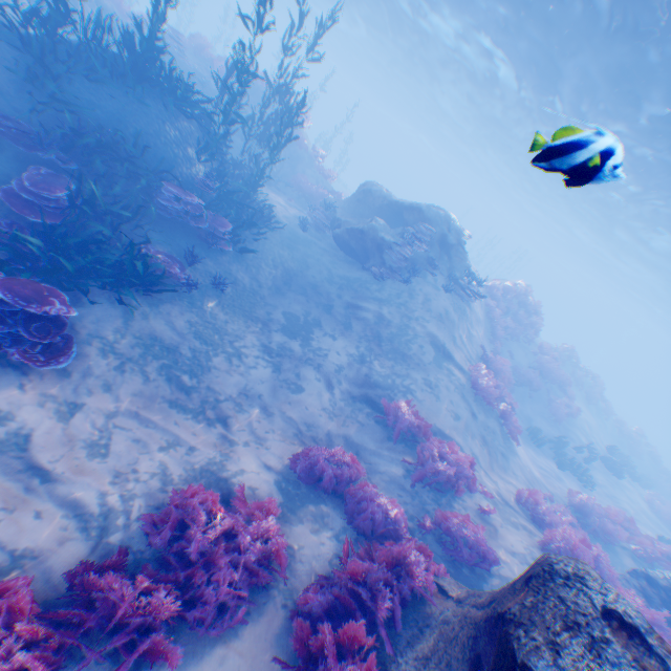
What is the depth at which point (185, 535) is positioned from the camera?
4910mm

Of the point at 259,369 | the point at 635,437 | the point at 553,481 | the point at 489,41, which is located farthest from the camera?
the point at 635,437

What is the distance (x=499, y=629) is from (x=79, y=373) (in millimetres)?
7501

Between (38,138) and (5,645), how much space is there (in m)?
9.31

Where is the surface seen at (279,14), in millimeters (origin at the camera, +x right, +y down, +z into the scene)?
(-9033, -51752, 54031)

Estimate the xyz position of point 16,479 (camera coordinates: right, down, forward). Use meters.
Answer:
(-4.58, 2.07, 4.82)

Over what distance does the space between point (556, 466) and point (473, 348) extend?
7.78 meters

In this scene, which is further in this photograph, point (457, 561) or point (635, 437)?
point (635, 437)

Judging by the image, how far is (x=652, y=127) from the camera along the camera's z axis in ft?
49.1

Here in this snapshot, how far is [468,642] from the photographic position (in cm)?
409

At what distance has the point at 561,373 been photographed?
2014cm

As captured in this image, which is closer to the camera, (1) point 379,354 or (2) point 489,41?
(1) point 379,354

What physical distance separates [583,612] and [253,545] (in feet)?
13.6

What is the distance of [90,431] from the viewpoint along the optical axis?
5910 millimetres

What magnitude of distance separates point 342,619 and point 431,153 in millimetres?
76422

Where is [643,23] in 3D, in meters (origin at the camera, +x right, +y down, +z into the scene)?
(10.11, -10.25, 11.02)

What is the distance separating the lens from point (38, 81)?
776 cm

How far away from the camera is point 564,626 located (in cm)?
313

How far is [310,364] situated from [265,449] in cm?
312

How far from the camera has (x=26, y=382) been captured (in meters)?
5.59

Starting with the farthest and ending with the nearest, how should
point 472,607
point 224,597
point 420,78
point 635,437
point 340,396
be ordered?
point 420,78 > point 635,437 > point 340,396 > point 472,607 > point 224,597

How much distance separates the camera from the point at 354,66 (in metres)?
47.8

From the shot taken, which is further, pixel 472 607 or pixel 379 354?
pixel 379 354
